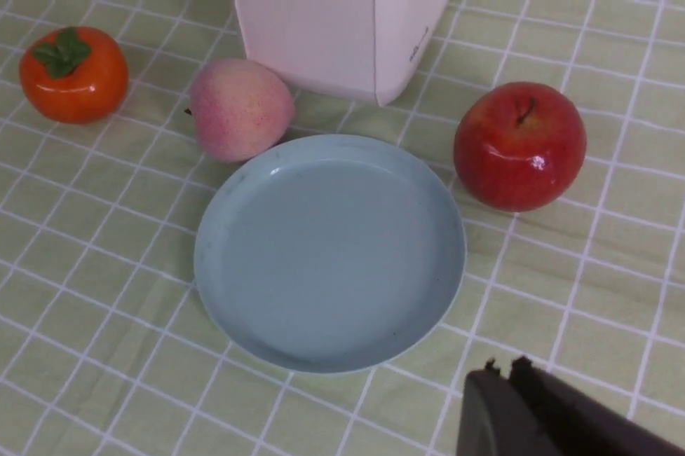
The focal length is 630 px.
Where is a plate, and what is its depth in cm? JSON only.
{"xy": [330, 260], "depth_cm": 45.2}
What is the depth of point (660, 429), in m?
0.361
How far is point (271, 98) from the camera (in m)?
0.462
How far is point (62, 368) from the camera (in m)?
0.461
